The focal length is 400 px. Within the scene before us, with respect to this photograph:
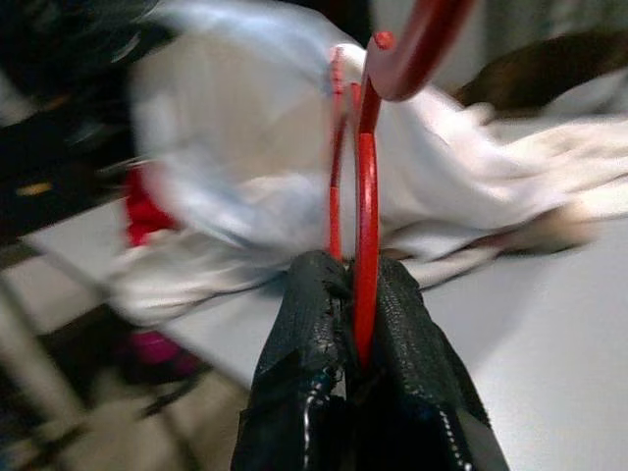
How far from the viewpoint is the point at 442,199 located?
332mm

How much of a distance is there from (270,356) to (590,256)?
35.7 cm

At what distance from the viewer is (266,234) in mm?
332

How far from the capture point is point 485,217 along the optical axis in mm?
340

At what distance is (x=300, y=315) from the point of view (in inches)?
2.58

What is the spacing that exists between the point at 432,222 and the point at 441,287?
5.5 cm

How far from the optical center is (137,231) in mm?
516

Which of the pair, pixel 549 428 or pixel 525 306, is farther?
pixel 525 306

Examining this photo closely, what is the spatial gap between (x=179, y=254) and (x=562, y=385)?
341 mm

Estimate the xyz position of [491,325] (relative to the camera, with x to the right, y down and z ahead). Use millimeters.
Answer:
(125, 66, 279)

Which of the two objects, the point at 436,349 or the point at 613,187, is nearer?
the point at 436,349

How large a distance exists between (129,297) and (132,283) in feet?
0.06

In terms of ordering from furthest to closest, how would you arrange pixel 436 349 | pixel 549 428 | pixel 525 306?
pixel 525 306 → pixel 549 428 → pixel 436 349

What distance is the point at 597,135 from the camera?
0.53 metres

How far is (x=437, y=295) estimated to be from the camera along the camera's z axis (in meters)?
0.32

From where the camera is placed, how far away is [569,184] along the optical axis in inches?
16.96

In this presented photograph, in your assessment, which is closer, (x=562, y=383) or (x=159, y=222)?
(x=562, y=383)

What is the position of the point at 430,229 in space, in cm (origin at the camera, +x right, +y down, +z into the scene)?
(9.7, -0.3, 33.3)

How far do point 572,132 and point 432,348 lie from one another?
59.9 cm

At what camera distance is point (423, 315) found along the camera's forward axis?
6.8 cm

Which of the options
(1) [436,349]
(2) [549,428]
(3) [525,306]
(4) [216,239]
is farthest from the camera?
(4) [216,239]

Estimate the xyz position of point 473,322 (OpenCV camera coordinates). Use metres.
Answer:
(0.115, 0.065, 0.285)

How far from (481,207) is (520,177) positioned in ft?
0.19
